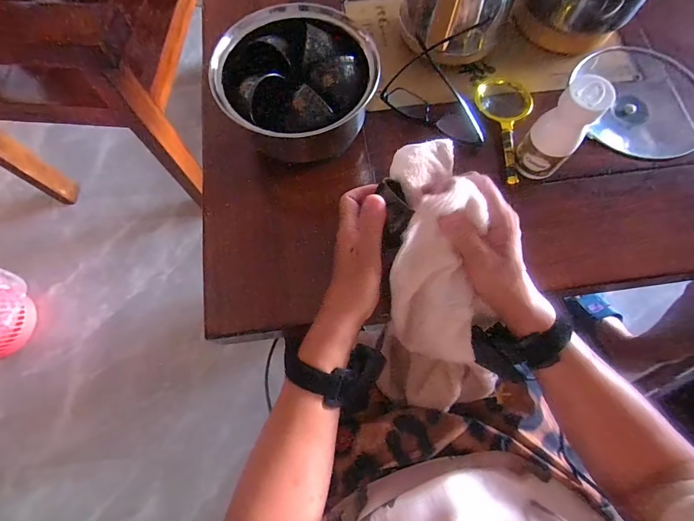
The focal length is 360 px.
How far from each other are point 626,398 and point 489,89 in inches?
14.51

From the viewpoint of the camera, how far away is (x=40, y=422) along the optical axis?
3.151ft

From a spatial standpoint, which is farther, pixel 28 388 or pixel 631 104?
pixel 28 388

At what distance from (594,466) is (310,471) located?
272mm

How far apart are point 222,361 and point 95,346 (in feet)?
1.184

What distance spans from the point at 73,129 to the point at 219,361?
3.397ft

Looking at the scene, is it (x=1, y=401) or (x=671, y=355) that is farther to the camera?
(x=1, y=401)

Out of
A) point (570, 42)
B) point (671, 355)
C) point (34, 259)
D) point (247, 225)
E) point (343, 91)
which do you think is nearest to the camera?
point (343, 91)

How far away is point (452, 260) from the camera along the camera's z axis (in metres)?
0.320

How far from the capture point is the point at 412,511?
0.291 metres

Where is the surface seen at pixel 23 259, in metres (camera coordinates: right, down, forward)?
(-0.998, -0.004, 1.105)

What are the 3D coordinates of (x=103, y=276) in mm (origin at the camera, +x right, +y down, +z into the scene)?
(-744, 50, 1091)

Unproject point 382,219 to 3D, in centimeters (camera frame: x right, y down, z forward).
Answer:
(3.1, -3.5, 31.1)

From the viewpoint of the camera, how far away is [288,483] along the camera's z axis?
0.308 m

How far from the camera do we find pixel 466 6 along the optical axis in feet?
1.373

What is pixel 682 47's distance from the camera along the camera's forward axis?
59.7 centimetres

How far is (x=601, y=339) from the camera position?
999 millimetres

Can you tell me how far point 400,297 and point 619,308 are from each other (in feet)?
4.033

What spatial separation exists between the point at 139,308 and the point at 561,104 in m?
1.127

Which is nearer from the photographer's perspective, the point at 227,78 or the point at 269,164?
the point at 227,78

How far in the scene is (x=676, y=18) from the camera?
607 millimetres

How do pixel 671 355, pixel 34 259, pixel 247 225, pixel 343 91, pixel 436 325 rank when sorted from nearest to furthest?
pixel 436 325
pixel 343 91
pixel 247 225
pixel 671 355
pixel 34 259

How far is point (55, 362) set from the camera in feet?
3.281
